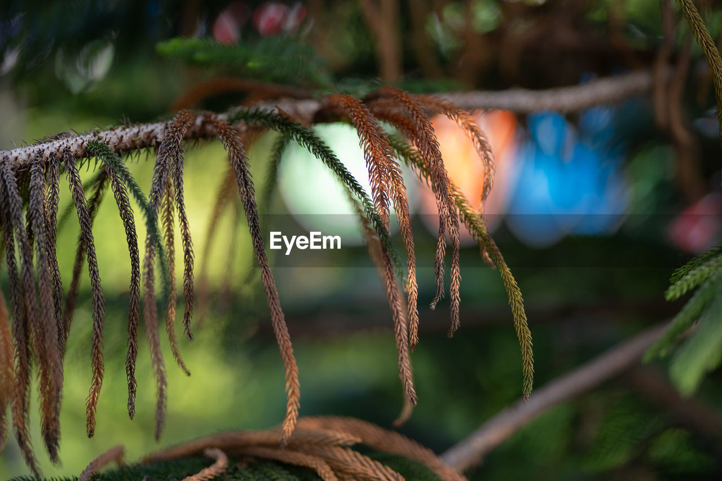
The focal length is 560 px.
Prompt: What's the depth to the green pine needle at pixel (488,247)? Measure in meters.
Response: Roughly 0.328 m from the viewpoint.

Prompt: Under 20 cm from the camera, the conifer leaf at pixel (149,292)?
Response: no

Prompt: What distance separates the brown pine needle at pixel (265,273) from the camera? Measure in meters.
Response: Close to 0.293 m.

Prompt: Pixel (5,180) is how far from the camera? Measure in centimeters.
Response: About 29.6 cm from the camera.

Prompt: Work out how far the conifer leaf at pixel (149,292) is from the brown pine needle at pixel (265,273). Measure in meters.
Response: Just about 0.062 m.

